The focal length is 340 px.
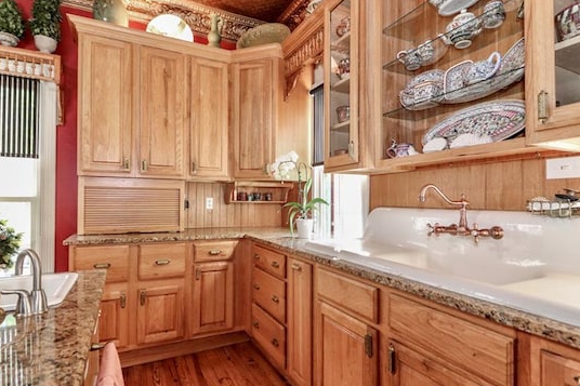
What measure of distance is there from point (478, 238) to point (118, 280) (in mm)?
2187

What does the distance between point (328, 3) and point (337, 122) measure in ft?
2.47

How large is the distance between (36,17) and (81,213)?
58.8 inches

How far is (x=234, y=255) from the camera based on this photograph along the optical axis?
2656mm

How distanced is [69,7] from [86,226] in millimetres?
1854

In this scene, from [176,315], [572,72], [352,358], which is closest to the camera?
[572,72]

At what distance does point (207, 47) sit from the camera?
2.87m

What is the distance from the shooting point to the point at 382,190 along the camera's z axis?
2110mm

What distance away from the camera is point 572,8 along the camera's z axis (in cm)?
108

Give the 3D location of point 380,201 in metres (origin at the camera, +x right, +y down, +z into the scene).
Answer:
(0.56, 0.05, 2.12)

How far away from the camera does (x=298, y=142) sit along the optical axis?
3.02 m

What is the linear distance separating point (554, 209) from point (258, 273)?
1.81 metres

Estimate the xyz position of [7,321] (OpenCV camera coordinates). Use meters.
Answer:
(-0.65, 0.30, 0.76)

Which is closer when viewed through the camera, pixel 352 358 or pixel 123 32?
pixel 352 358

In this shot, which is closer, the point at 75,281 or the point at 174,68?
the point at 75,281

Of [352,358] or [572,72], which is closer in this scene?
[572,72]

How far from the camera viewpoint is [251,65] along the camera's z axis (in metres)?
2.96

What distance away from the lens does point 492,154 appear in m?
1.32

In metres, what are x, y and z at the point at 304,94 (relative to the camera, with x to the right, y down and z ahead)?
(0.13, -0.89, 3.07)

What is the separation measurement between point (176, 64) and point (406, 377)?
2.69 metres

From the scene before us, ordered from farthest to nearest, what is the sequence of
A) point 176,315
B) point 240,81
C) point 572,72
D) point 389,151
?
point 240,81 → point 176,315 → point 389,151 → point 572,72

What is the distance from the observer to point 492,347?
89cm

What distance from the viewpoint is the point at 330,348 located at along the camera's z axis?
5.18 ft
